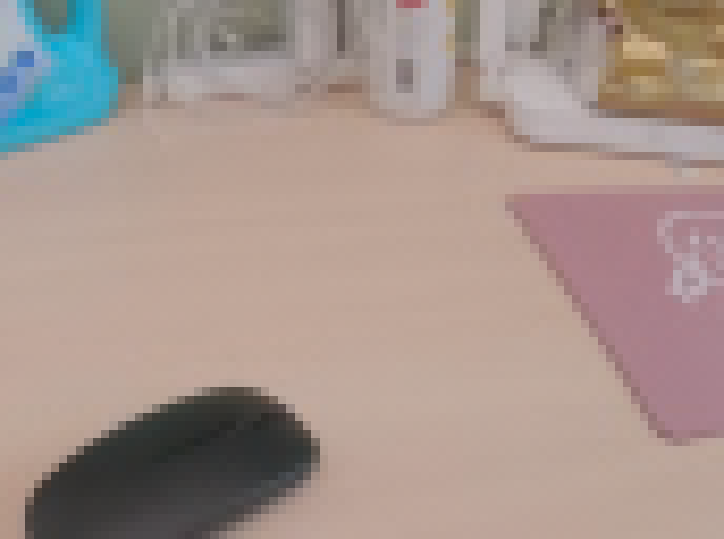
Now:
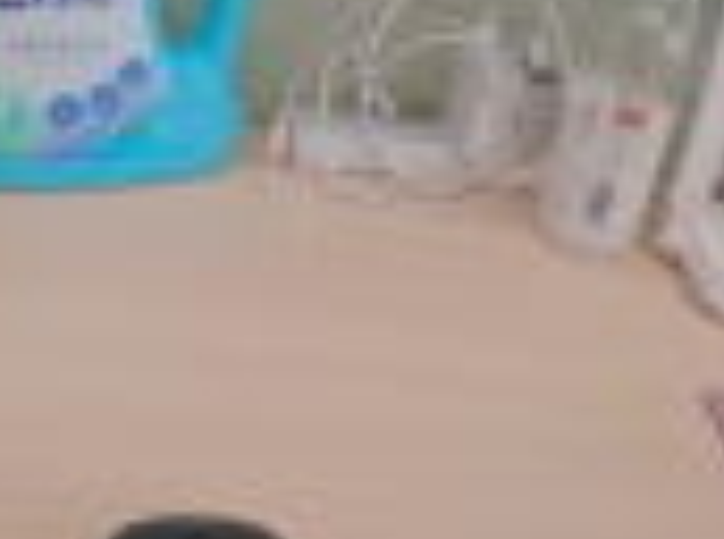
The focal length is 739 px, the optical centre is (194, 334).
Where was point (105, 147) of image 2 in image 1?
[15, 117]
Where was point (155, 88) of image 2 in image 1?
[42, 66]
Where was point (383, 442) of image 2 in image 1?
[220, 264]
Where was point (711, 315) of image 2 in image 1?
[529, 145]
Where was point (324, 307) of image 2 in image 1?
[183, 192]
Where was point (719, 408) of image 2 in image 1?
[521, 208]
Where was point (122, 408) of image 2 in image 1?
[38, 278]
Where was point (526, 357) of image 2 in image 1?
[342, 197]
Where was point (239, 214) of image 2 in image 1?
[123, 145]
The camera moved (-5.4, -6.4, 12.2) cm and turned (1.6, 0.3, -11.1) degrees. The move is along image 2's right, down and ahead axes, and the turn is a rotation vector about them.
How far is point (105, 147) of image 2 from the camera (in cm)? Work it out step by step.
Match in image 1: (15, 117)
Lens distortion: too large to triangulate
Estimated depth: about 40.3 cm
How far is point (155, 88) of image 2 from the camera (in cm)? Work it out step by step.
Match in image 1: (42, 66)
Lens distortion: too large to triangulate
Estimated depth: about 39.4 cm
